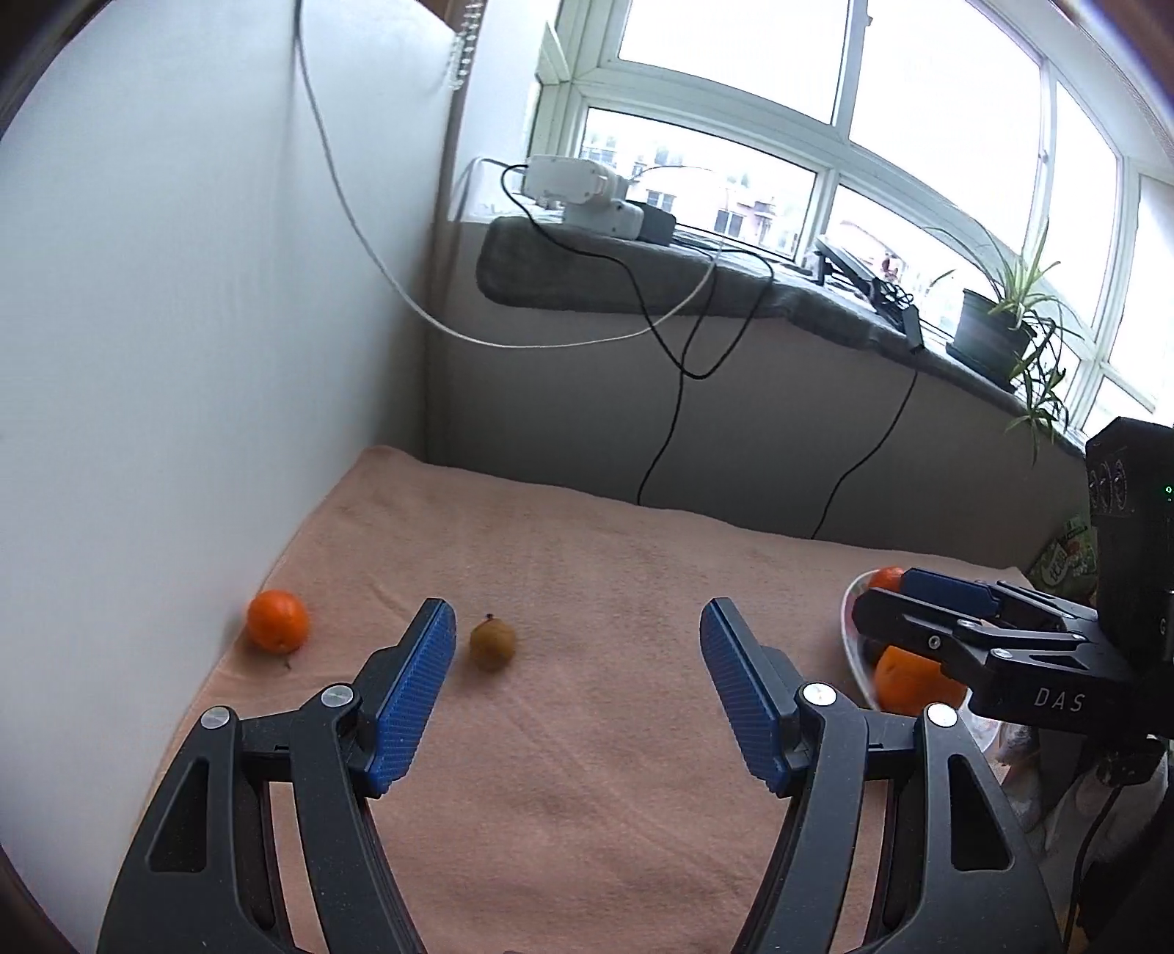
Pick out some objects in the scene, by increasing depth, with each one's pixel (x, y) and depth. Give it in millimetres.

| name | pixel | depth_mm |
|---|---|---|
| orange fruit | [277, 621] | 196 |
| orange fruit | [905, 682] | 201 |
| orange fruit | [492, 645] | 227 |
| white plastic device | [592, 194] | 375 |
| black power adapter | [658, 227] | 432 |

